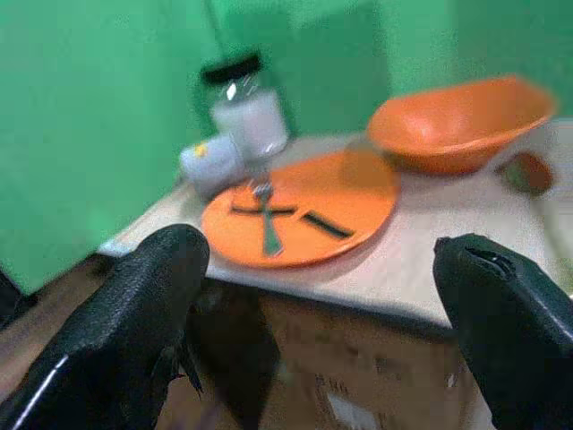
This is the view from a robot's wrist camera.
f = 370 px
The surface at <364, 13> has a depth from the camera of 18.2 inches.
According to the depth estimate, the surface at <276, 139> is 21.8 inches from the camera.
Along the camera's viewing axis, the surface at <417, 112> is 17.8 inches out.
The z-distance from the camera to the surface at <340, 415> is 27.0 inches.
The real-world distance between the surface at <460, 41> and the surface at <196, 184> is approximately 14.4 inches.
